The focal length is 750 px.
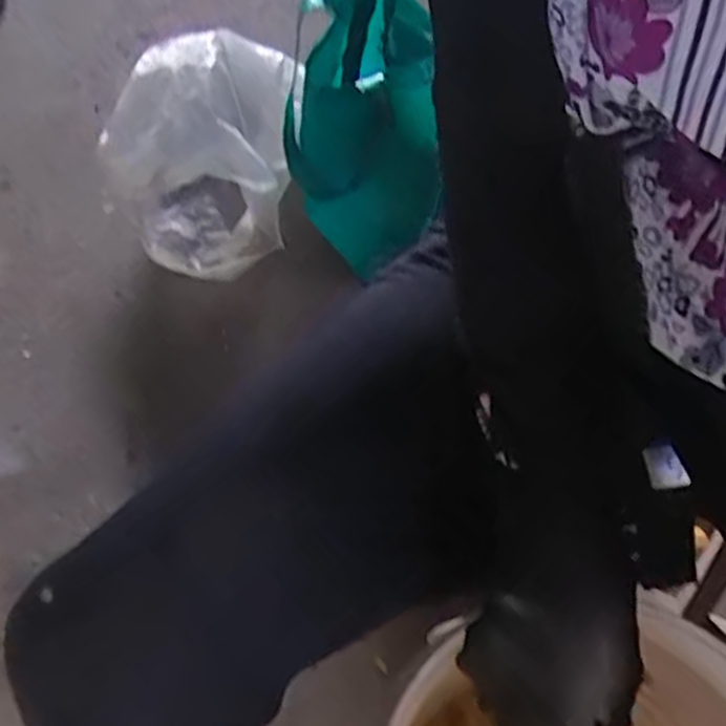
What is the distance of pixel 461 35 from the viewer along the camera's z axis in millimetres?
353

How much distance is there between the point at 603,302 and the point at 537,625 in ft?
0.605

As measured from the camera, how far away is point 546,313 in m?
0.431

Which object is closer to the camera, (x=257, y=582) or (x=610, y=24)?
(x=610, y=24)

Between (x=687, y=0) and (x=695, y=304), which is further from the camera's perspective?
(x=695, y=304)

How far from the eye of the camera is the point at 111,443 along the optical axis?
3.155 feet

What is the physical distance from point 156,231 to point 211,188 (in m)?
0.090

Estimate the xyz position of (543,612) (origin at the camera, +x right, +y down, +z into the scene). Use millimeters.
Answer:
(84, 116, 351)

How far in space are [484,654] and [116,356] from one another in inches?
26.73

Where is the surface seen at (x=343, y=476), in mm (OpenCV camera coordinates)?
(-11, 63, 420)

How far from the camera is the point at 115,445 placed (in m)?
0.968

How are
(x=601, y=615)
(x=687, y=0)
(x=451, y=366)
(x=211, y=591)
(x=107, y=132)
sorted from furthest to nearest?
(x=107, y=132) → (x=451, y=366) → (x=211, y=591) → (x=601, y=615) → (x=687, y=0)

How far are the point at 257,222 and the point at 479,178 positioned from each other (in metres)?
0.554

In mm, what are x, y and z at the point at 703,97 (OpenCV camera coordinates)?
(126, -98, 278)

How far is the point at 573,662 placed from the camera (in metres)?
0.335

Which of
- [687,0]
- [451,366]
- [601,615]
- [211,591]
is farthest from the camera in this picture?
[451,366]

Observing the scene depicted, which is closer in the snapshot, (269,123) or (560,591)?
(560,591)

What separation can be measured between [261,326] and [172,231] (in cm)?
17.2

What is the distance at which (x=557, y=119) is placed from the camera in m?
0.391

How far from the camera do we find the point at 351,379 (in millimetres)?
429

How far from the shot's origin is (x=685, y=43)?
26.3 cm

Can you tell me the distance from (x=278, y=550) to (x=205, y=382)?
2.120ft

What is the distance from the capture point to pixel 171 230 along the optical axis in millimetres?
996
